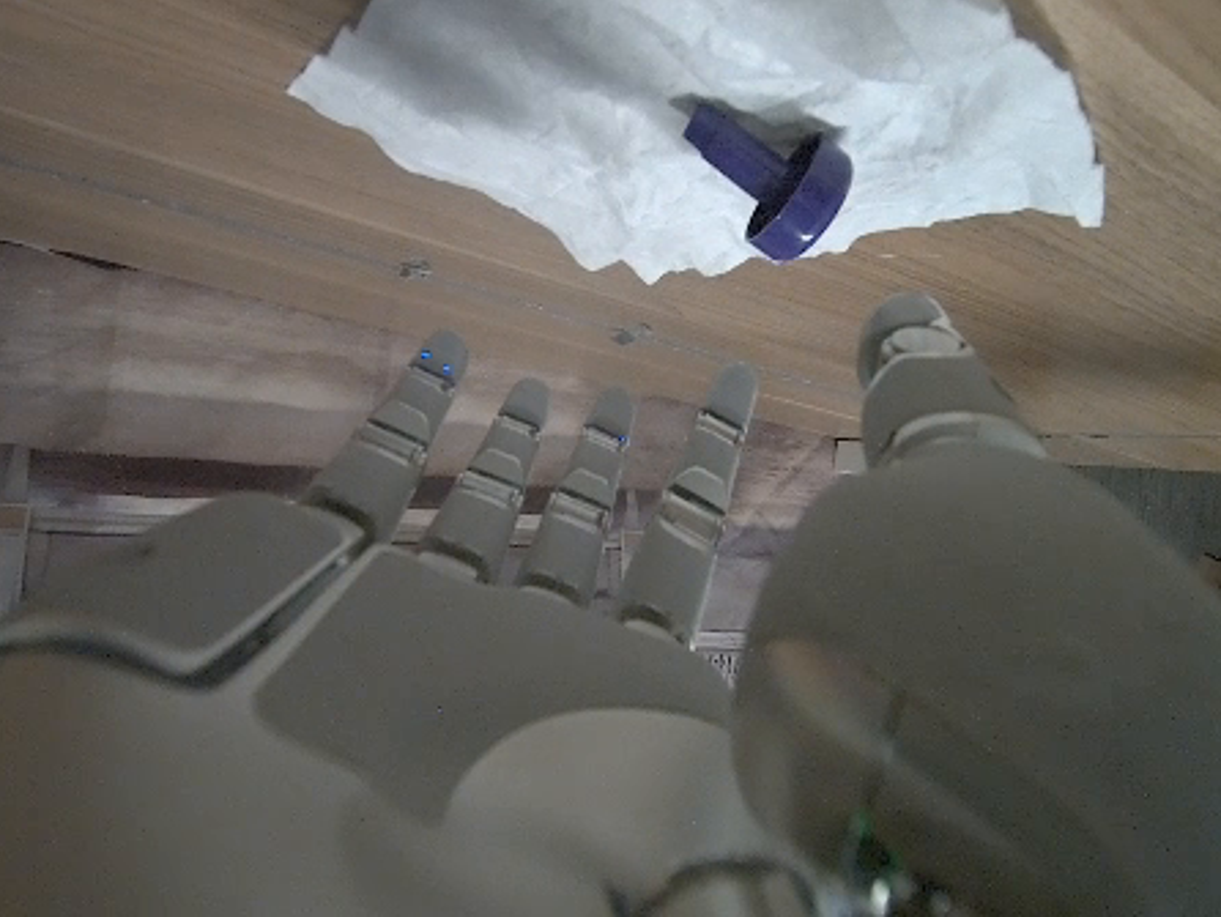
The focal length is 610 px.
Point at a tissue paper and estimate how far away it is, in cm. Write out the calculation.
Position in the image: (529, 58)
Edge pixels: (316, 106), (1080, 106)
Size in pixels = 1080 - 316 = 764 px
True size ~ 23.2 cm
Distance from the camera = focal length * true size / size in pixels = 610 * 23.2 / 764 = 18.5 cm
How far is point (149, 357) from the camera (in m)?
0.58
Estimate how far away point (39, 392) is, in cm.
55.5
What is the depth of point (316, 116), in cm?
23.2
